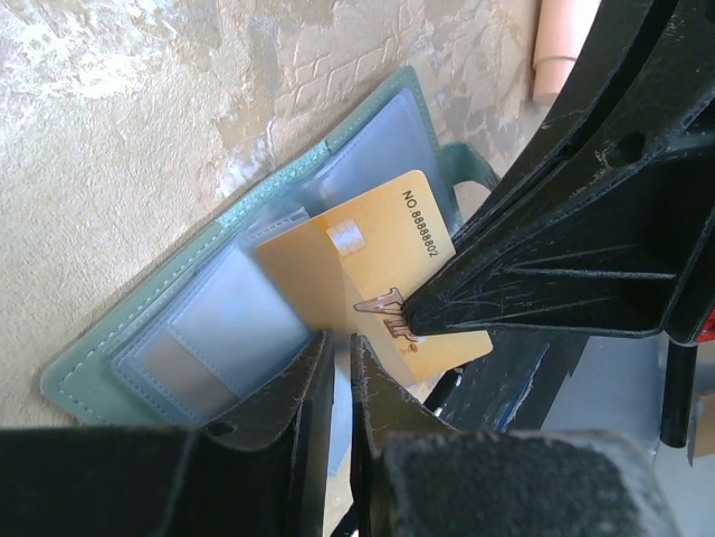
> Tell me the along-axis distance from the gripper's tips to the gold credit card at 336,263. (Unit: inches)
0.4
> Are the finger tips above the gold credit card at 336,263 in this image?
no
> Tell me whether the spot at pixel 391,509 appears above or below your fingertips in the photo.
below
